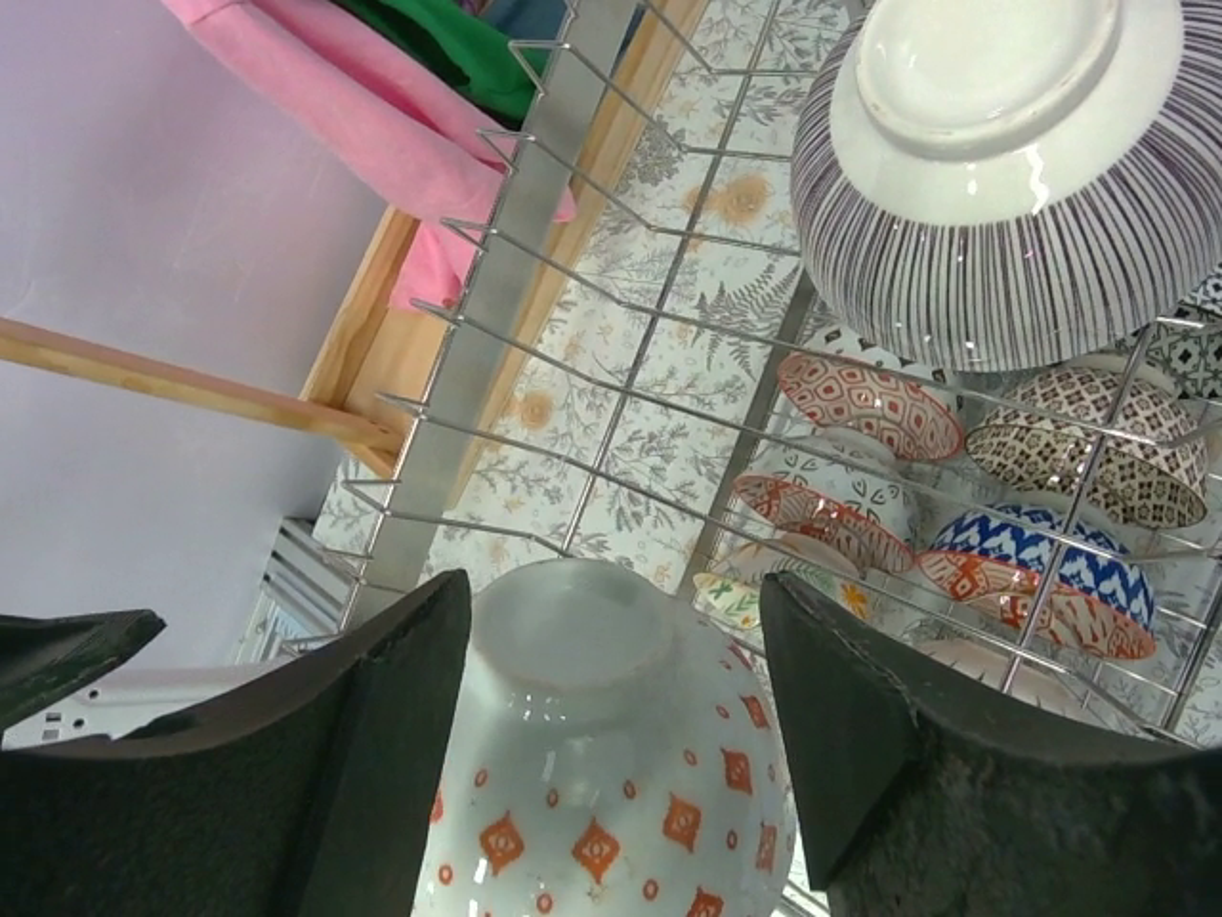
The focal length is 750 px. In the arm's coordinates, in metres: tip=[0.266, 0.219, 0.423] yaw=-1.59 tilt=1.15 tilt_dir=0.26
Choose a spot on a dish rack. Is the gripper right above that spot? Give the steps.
Dish rack: at (1138, 698)
Spot straight below the gripper: (928, 596)
Offset right in the picture ≈ 0.100 m
Offset up in the picture ≈ -0.060 m
Picture right, in the arm's axes = (cos(yaw), sin(yaw)) = (cos(-1.59), sin(-1.59)) = (-0.019, -1.000)
Picture up, in the arm's axes = (-sin(yaw), cos(yaw)) = (1.000, -0.019)
Move = offset right · picture right + offset up · picture up = 0.100 · (-0.019, -1.000) + (-0.060) · (1.000, -0.019) = (-0.062, -0.099) m
Target = tip + move = (0.266, 0.219) + (-0.062, -0.099) = (0.204, 0.120) m
Distance to move = √((-0.062)² + (-0.099)²) = 0.117 m
Lined up (within 0.02 m)? 0.117 ≥ 0.02, so no
